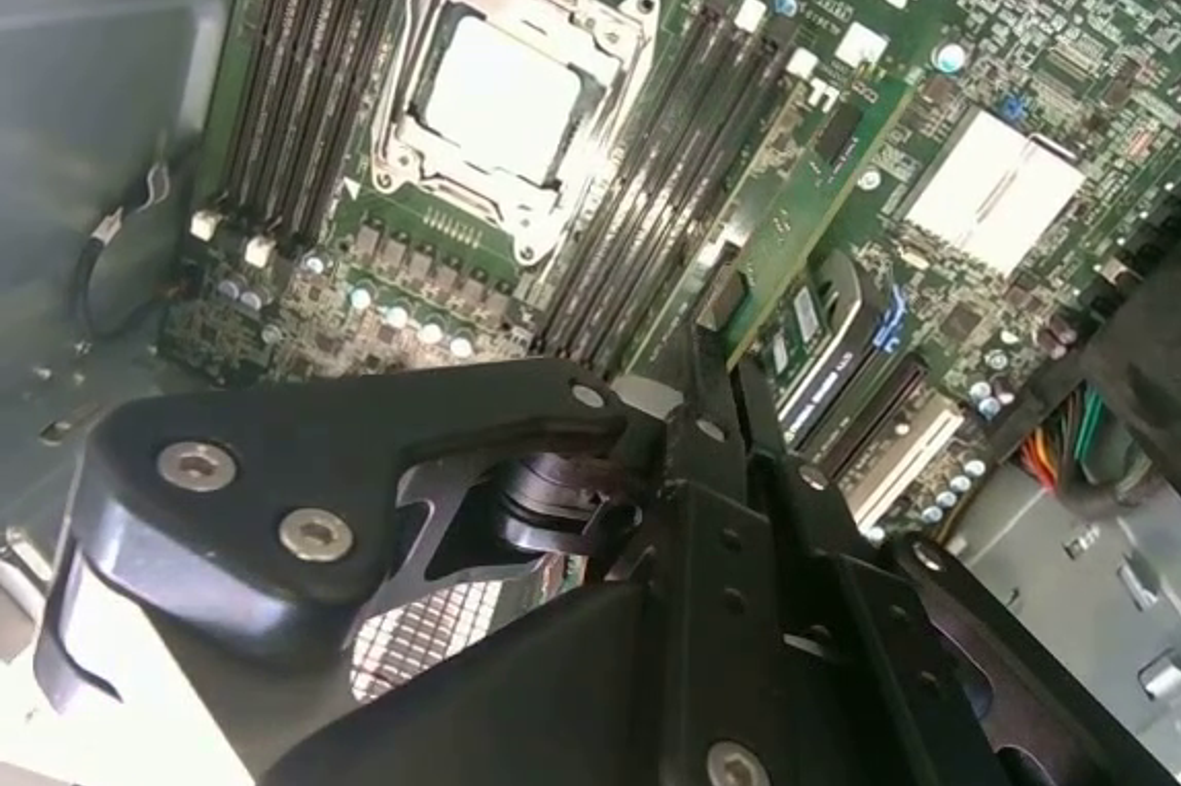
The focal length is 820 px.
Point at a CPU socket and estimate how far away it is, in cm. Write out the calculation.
Position in the image: (515, 79)
Edges: (390, 63), (615, 135)
Span in the image = sqrt((615 - 390)^2 + (135 - 63)^2) = 236 px
Real span: about 7.7 cm
Distance from the camera = focal length * real span / span in the image = 820 * 7.7 / 236 = 26.8 cm
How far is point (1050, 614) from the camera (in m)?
0.279
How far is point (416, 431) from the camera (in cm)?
9.4
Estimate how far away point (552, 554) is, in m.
0.118
